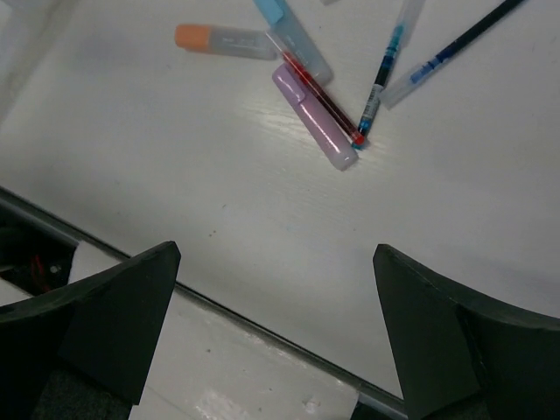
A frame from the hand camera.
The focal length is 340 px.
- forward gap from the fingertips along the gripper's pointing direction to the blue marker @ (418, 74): 19.8 cm.
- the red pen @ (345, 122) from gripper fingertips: 20.4 cm.
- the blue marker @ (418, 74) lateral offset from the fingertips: 11.8 cm right.
